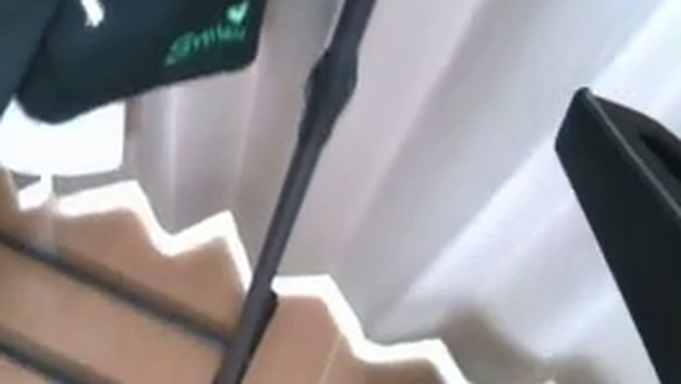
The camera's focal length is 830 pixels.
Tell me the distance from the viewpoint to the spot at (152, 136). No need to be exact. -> 108 cm
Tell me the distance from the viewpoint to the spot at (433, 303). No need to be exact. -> 124 cm
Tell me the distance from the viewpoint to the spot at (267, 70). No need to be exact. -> 101 cm
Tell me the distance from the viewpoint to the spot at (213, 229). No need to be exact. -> 137 cm
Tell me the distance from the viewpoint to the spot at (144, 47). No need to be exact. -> 68 cm
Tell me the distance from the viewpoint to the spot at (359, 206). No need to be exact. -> 119 cm
